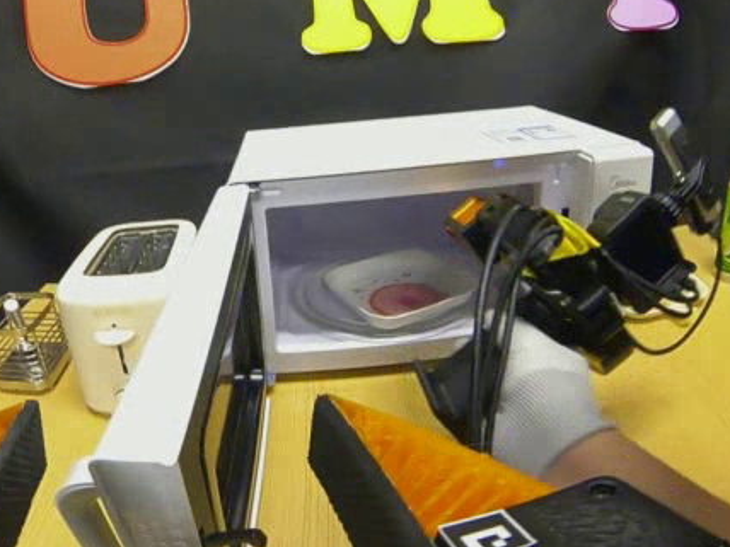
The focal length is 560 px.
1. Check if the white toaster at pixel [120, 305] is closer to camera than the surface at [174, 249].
Yep
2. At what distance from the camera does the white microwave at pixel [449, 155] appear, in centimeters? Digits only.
46.7
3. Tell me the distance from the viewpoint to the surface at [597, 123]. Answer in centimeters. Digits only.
85.7
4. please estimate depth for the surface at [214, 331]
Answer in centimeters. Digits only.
22.5
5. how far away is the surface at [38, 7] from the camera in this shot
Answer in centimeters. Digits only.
61.1
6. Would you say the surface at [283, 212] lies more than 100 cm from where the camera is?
Nope
